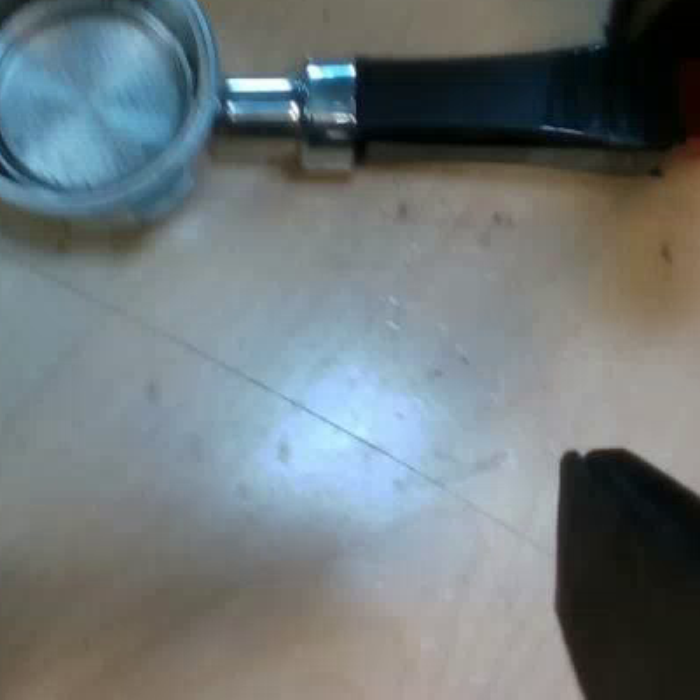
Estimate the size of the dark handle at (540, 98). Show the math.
Physical size ≈ 6.9 cm
Edges: (358, 98), (678, 98)
Apparent size = 678 - 358 = 320 px
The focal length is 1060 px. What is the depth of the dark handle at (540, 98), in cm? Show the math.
Distance from the camera = focal length · physical size / apparent size = 1060 · 6.9 / 320 = 22.9 cm
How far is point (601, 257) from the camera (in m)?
0.249
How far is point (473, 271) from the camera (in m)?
0.247
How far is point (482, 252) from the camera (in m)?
0.248
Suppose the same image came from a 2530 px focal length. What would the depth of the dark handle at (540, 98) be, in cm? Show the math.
Distance from the camera = focal length · physical size / apparent size = 2530 · 6.9 / 320 = 54.6 cm
